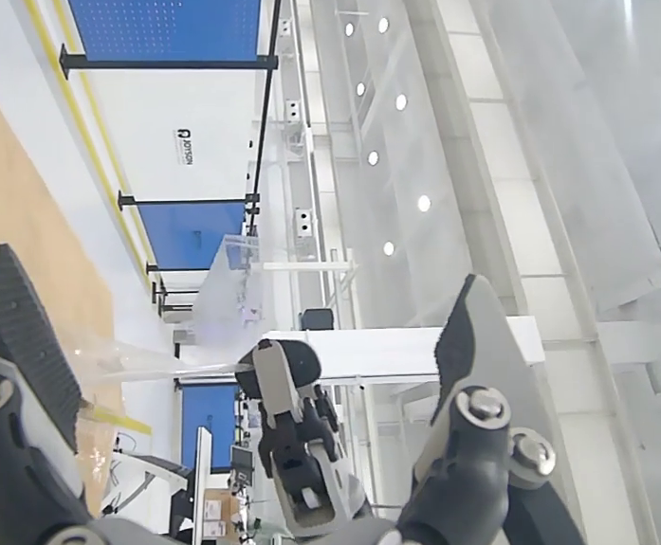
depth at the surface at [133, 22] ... 2.05 m
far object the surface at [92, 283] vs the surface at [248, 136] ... the surface at [248, 136]
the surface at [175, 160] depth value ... 3.07 m
